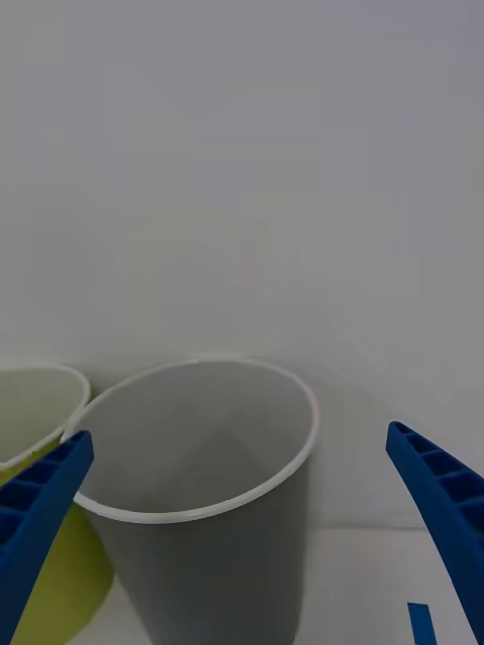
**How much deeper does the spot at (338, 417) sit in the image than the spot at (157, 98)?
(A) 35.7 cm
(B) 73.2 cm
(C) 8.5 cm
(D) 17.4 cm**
(C)

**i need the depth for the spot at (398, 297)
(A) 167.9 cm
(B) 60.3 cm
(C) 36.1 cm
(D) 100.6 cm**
(C)

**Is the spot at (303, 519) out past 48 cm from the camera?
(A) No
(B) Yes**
(A)

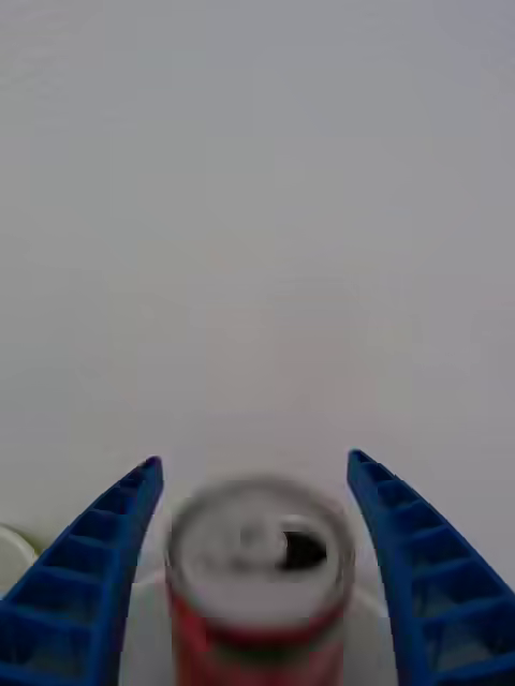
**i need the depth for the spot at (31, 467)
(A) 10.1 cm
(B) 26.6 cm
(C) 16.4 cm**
(B)

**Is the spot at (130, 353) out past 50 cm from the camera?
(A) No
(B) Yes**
(A)

